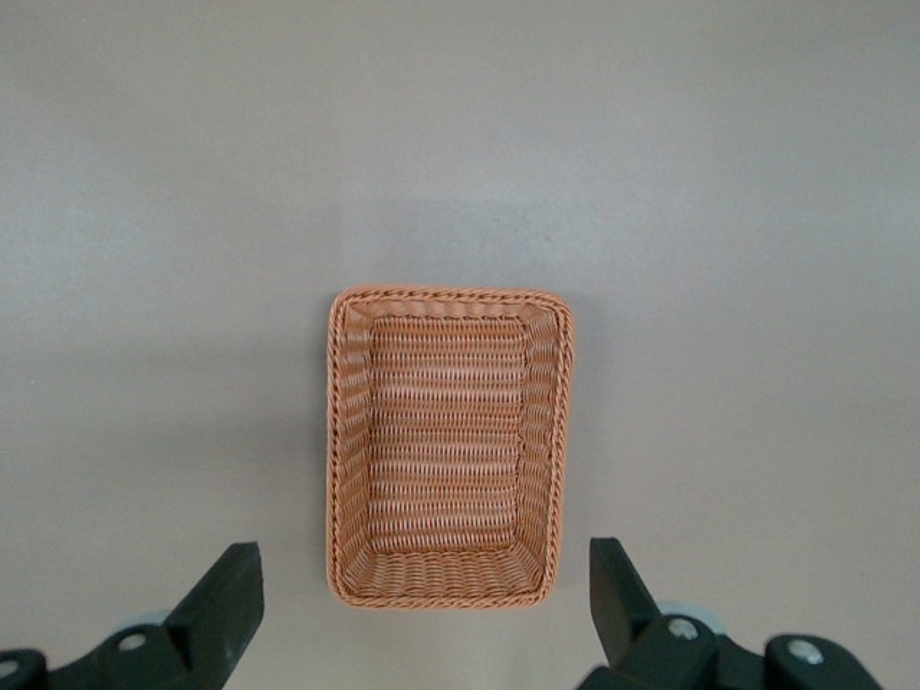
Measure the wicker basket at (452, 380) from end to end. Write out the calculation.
Actual span ≈ 33.9 cm
Opposite edges: (448, 607), (451, 290)
Apparent span = sqrt((451 - 448)^2 + (607 - 290)^2) = 317 px
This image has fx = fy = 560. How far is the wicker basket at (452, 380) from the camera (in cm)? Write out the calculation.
Distance = focal length * actual span / apparent span = 560 * 33.9 / 317 = 59.9 cm
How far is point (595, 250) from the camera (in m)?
0.607
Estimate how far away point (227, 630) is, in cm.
12.7
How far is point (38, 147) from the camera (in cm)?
56.6
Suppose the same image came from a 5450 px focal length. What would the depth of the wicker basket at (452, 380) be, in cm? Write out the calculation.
Distance = focal length * actual span / apparent span = 5450 * 33.9 / 317 = 582.8 cm
